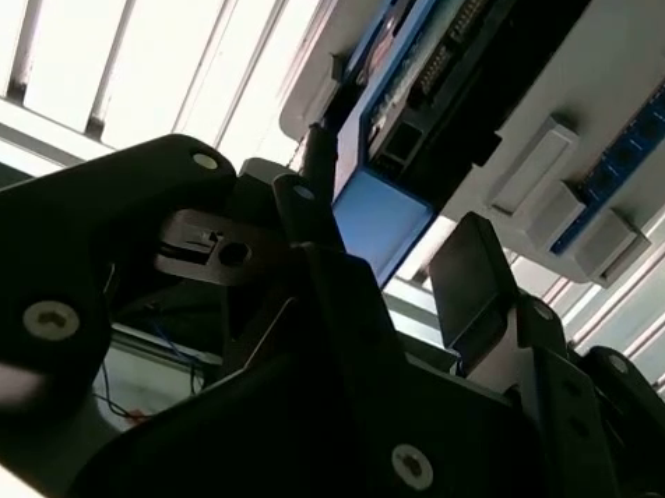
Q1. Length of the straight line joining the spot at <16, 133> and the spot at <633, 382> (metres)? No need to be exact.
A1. around 0.30 meters

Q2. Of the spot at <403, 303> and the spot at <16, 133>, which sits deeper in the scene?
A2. the spot at <403, 303>

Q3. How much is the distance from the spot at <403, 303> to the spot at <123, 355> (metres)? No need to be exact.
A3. around 1.11 meters

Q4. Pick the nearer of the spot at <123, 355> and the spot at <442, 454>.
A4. the spot at <442, 454>

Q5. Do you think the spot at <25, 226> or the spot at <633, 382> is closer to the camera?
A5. the spot at <25, 226>

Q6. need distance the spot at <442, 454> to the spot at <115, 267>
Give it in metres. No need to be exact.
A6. around 0.06 meters

